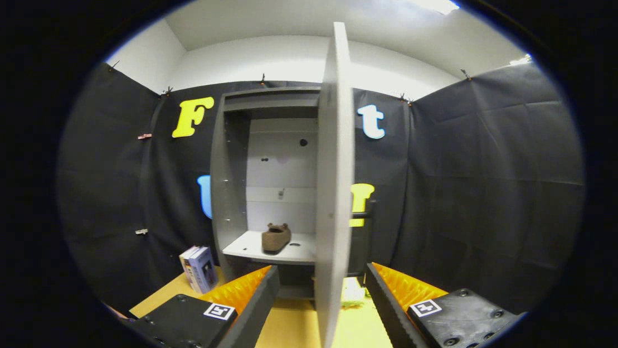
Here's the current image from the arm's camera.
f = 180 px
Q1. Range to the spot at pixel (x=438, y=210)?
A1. Roughly 75.4 cm.

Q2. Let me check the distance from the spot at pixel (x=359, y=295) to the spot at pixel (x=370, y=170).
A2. Roughly 74.9 cm in a straight line.

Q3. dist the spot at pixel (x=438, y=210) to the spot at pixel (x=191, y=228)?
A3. About 139.5 cm apart.

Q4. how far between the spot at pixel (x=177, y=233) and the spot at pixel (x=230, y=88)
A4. About 104.1 cm.

